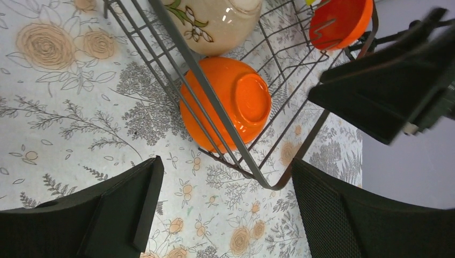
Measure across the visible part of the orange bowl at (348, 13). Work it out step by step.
Actual span ≈ 9.6 cm
Opposite edges: (310, 24), (367, 24)
Apparent span = 367 − 310 = 57 px
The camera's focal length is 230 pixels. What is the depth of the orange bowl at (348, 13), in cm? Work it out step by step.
Distance from the camera = focal length × actual span / apparent span = 230 × 9.6 / 57 = 38.7 cm
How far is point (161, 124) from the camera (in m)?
0.26
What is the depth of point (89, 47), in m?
0.22
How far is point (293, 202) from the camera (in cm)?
43.4
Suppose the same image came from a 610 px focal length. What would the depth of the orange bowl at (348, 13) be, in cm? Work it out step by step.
Distance from the camera = focal length × actual span / apparent span = 610 × 9.6 / 57 = 102.7 cm
